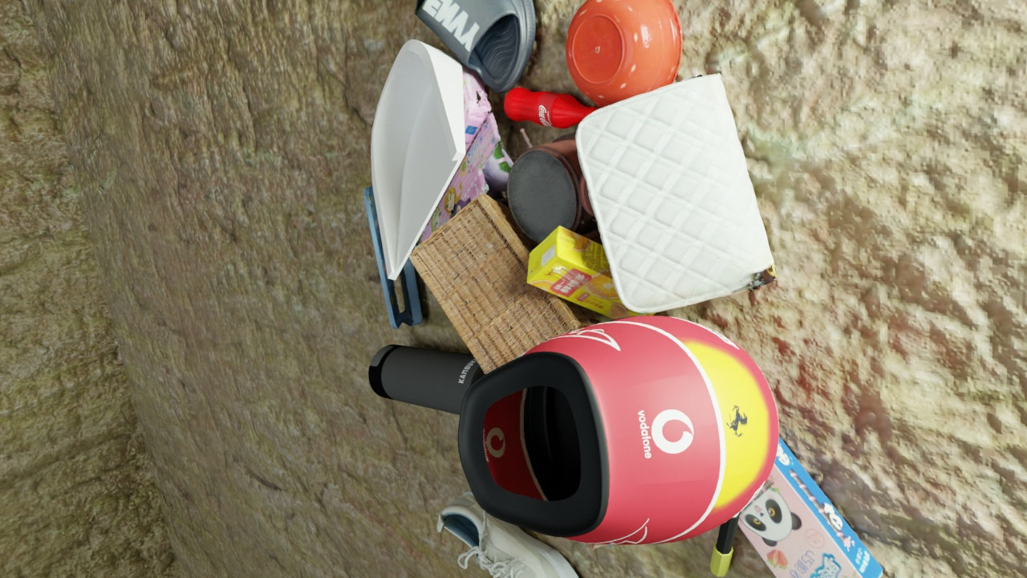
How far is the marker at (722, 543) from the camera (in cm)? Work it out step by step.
Edges: (730, 518), (718, 577)
Actual span across the view ≈ 6.1 cm
Span in pixels = √((730 − 718)² + (577 − 518)²) = 60 px
Focal length ≈ 740 px
Depth = focal length × actual span / span in pixels = 740 × 6.1 / 60 = 75.2 cm
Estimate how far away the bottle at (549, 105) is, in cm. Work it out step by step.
Edges: (504, 99), (593, 111)
Actual span across the view ≈ 9.5 cm
Span in pixels = √((593 − 504)² + (111 − 99)²) = 90 px
Depth = focal length × actual span / span in pixels = 740 × 9.5 / 90 = 78.1 cm
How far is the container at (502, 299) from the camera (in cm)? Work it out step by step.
Edges: (446, 222), (539, 344)
Actual span across the view ≈ 17.0 cm
Span in pixels = √((539 − 446)² + (344 − 222)²) = 153 px
Depth = focal length × actual span / span in pixels = 740 × 17.0 / 153 = 82.2 cm
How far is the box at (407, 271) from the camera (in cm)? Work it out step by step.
Edges: (369, 186), (401, 325)
Actual span across the view ≈ 20.5 cm
Span in pixels = √((401 − 369)² + (325 − 186)²) = 143 px
Depth = focal length × actual span / span in pixels = 740 × 20.5 / 143 = 106.1 cm
